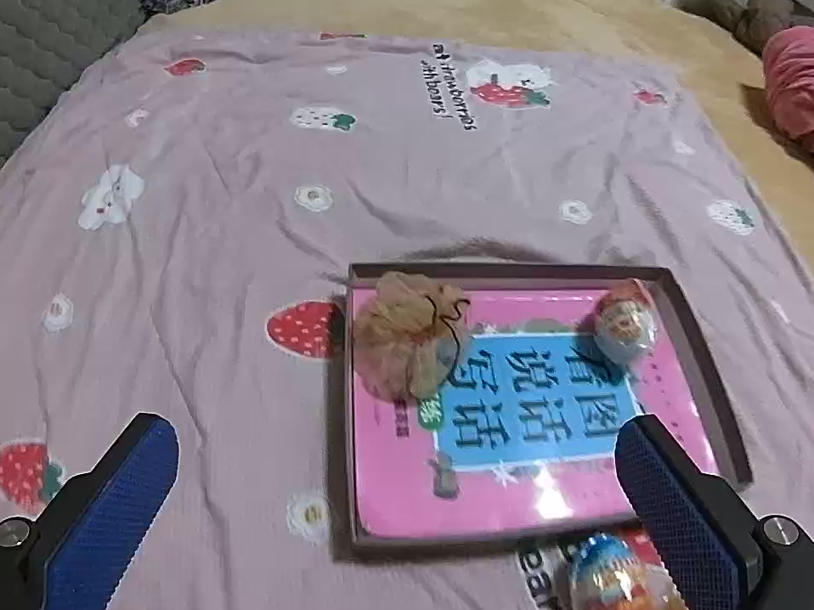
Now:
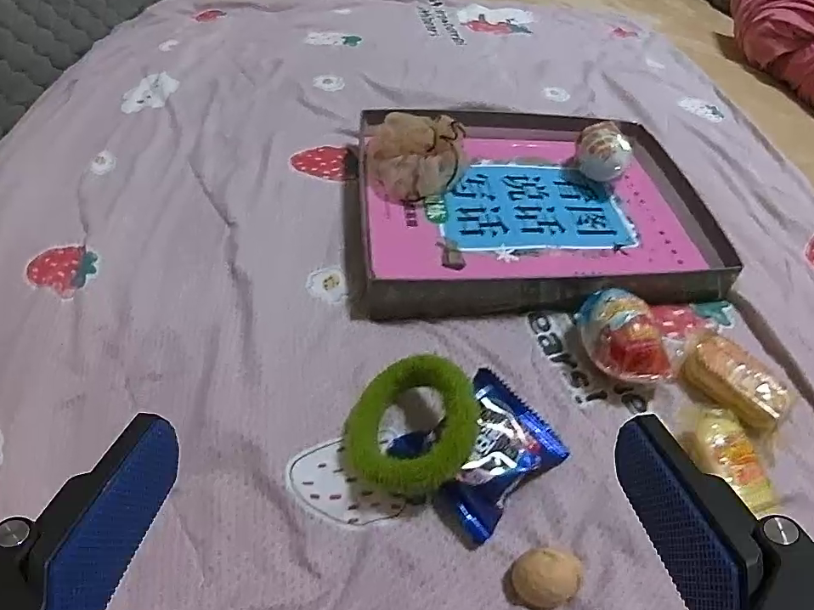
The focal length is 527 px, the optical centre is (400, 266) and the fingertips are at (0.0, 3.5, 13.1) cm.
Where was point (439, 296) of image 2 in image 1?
[429, 543]
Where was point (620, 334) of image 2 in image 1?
[610, 609]
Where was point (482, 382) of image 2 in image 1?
out of view
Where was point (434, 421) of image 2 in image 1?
out of view
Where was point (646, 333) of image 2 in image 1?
[636, 607]
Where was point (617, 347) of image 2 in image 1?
out of view
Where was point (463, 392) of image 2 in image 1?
out of view
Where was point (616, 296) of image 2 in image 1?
[613, 563]
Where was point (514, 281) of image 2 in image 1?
[508, 537]
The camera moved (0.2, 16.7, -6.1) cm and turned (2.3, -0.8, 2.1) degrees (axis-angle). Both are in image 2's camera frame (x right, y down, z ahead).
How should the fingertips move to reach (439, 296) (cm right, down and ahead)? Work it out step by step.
Match in image 1: (429, 543)
Lens distortion: too large to triangulate
Depth ~ 34.7 cm
Right of the camera = (x - centre x) * depth / focal length = (439 - 400) * 34.7 / 527 = 2.6 cm
Down from the camera = (y - centre y) * depth / focal length = (296 - 266) * 34.7 / 527 = 2.0 cm
From the fingertips = (right, down, depth) - fingertips = (2.6, 2.0, 34.7) - (0.0, 3.5, 13.1) = (2.6, -1.5, 21.6) cm
Is that point where the fingertips would close? no
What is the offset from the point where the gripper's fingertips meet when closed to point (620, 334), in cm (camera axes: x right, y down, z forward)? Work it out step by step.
Match in image 1: (610, 609)
Lens distortion: too large to triangulate
Depth ~ 29.8 cm
Right of the camera ~ 13.3 cm
Down from the camera ~ 4.1 cm
From the fingertips = (right, down, depth) - fingertips = (13.3, 4.1, 29.8) - (0.0, 3.5, 13.1) = (13.3, 0.6, 16.7) cm
Is that point where the fingertips would close? no
